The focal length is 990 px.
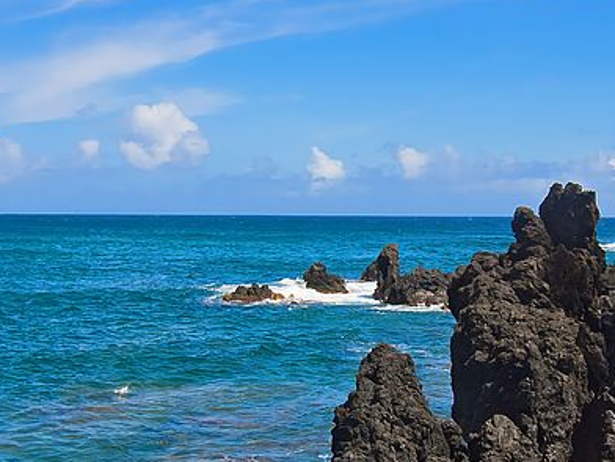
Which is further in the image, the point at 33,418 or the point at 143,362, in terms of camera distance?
the point at 143,362

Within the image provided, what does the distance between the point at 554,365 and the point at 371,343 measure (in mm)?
22722

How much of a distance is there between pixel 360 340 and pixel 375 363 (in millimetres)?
25536

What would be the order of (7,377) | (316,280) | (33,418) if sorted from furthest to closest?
(316,280), (7,377), (33,418)

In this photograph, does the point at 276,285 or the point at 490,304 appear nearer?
the point at 490,304

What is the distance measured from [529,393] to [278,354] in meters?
22.1

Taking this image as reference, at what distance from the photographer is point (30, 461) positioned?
78.2 ft

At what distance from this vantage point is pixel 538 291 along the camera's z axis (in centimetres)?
2695

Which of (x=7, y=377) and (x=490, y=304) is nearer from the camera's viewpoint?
(x=490, y=304)

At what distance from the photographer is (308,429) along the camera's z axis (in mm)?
27364

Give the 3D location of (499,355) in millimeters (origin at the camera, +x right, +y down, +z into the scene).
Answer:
(4078, 2642, 20649)

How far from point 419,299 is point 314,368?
82.7ft

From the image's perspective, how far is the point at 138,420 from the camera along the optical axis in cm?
2895

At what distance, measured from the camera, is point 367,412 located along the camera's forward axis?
711 inches

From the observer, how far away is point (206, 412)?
30.1 metres

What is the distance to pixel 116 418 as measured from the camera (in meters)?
29.0

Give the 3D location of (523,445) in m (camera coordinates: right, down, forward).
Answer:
(3.70, 3.68, 16.57)

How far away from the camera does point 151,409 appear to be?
101 ft

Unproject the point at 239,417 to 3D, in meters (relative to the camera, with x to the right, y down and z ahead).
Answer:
(-2.00, 5.51, 29.28)

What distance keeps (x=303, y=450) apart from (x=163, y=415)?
249 inches

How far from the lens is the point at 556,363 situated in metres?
21.0

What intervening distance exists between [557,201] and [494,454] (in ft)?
69.4

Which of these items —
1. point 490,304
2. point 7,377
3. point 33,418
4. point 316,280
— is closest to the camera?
point 490,304
